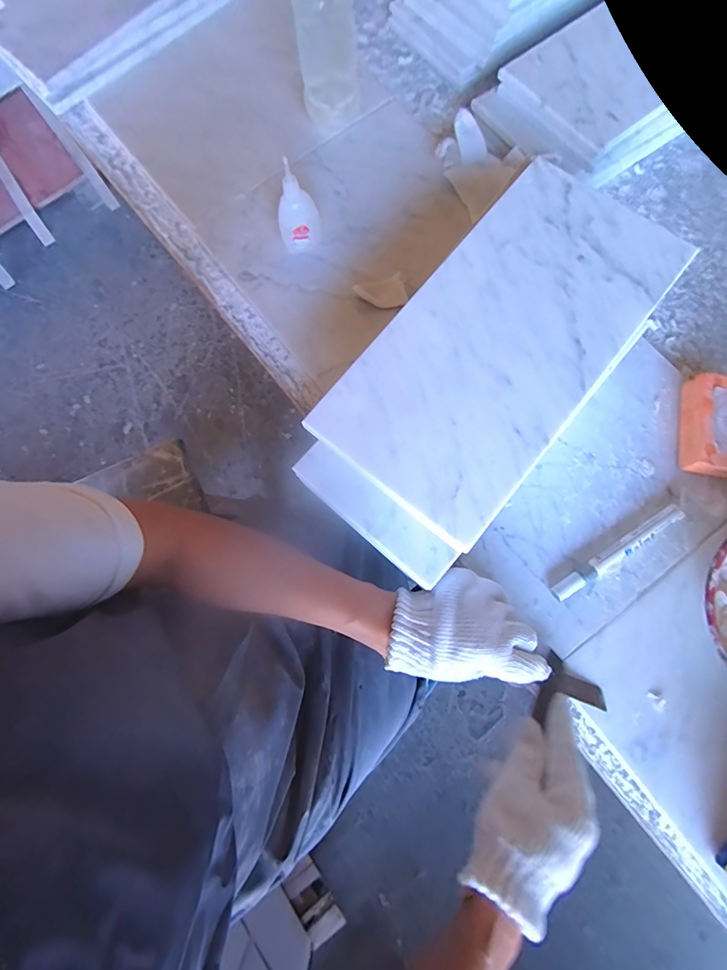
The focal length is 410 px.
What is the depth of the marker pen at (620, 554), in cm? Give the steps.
Opposite edges: (555, 597), (681, 508)
Real size across the line of sight ≈ 14.4 cm
Size in the image = √((681 - 555)² + (597 - 508)²) = 154 px
Depth = focal length × real size / size in the image = 410 × 14.4 / 154 = 38.3 cm
